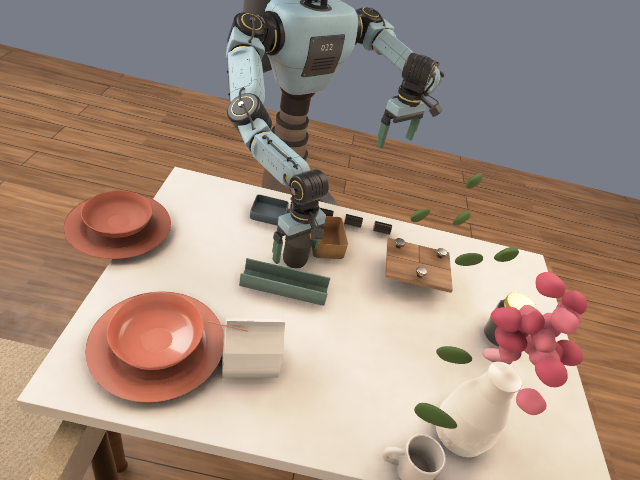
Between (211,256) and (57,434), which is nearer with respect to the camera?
(57,434)

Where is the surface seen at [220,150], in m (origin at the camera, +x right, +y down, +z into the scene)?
(-0.594, -0.535, 2.906)

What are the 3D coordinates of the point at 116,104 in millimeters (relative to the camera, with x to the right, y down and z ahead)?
(-1280, -852, 3061)

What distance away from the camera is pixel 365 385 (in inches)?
42.46

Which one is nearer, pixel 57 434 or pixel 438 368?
pixel 57 434

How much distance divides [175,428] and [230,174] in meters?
1.975

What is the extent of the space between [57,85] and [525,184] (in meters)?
3.124

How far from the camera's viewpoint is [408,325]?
48.40 inches

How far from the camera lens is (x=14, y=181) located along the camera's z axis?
2382mm

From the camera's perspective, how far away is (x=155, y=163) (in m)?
2.696

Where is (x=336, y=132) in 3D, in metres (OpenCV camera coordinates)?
(0.113, -0.734, 3.323)

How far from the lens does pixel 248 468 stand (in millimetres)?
1601

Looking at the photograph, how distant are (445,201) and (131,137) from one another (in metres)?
1.900

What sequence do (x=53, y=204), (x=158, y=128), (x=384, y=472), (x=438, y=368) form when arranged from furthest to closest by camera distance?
(x=158, y=128) > (x=53, y=204) > (x=438, y=368) > (x=384, y=472)

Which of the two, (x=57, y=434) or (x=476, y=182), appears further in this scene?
(x=476, y=182)

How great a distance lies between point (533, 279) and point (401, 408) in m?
0.658

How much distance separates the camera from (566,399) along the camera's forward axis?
115.3 centimetres

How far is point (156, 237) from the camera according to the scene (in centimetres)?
126.6

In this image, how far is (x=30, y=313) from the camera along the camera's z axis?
1868mm

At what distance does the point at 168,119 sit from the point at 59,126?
2.006 feet

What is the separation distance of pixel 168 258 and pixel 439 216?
193.4 cm

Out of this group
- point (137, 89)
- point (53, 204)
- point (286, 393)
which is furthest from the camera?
point (137, 89)

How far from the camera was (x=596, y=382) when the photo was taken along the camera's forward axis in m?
2.144
